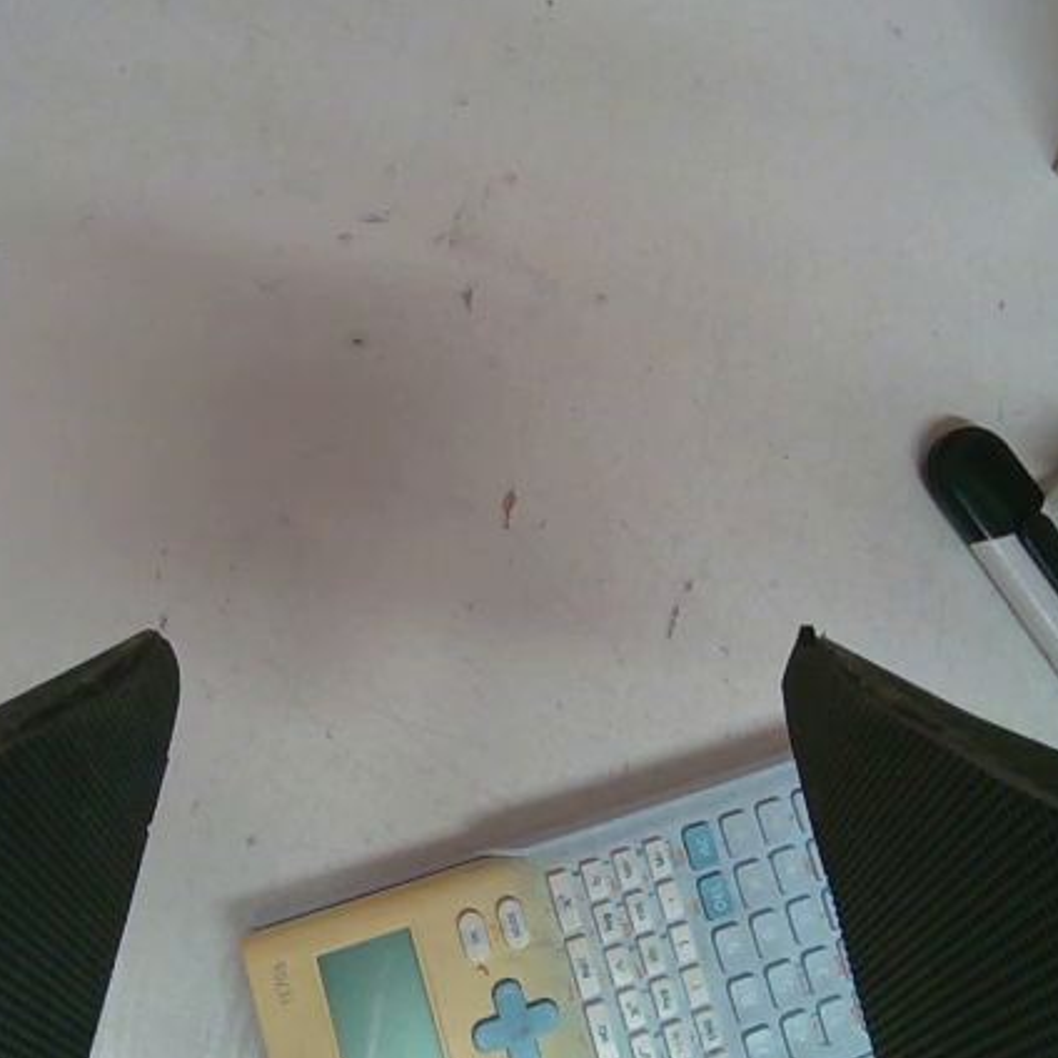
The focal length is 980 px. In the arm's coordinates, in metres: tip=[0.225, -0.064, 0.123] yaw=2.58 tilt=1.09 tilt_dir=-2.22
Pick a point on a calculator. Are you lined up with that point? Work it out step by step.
Calculator: at (635, 974)
Where the gripper would land if it went straight down: (404, 694)
Offset right in the image: about 0.056 m
Offset up in the image: about -0.069 m
Image right, in the arm's axes = (cos(yaw), sin(yaw)) = (cos(2.58), sin(2.58)) = (-0.846, 0.533)
Image up, in the arm's axes = (-sin(yaw), cos(yaw)) = (-0.533, -0.846)
Move = offset right * image right + offset up * image up = 0.056 * (-0.846, 0.533) + (-0.069) * (-0.533, -0.846) = (-0.011, 0.088) m
New position = tip + move = (0.225, -0.064) + (-0.011, 0.088) = (0.214, 0.024) m
Distance to move = sqrt((-0.011)^2 + 0.088^2) = 0.089 m
Lined up (within 0.02 m)? 0.089 >= 0.02, so no
